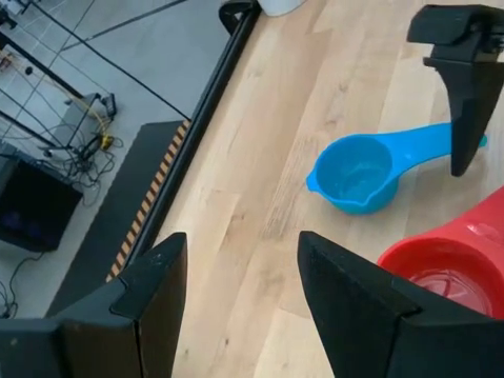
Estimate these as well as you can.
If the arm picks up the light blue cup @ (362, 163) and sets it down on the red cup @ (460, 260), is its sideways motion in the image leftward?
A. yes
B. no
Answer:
B
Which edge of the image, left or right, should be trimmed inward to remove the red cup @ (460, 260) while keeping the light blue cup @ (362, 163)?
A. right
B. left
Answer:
A
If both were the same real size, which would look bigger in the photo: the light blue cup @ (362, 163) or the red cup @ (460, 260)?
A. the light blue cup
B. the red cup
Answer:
B
